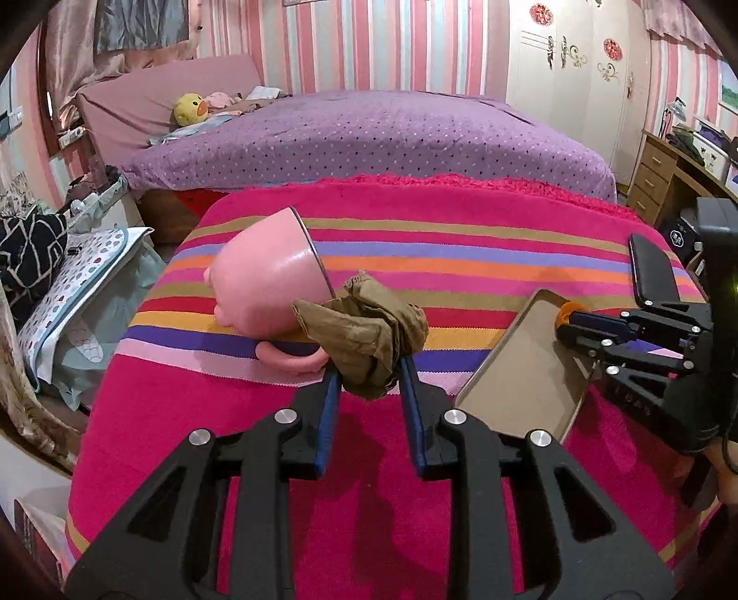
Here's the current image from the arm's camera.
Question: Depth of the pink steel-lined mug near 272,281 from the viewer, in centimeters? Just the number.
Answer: 15.4

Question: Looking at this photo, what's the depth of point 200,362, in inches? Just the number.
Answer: 6.8

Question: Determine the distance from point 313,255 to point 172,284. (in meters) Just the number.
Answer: 0.179

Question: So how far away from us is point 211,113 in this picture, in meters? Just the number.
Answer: 1.363

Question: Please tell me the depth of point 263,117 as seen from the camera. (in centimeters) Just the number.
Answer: 110.4

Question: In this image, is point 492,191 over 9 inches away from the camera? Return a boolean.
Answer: true

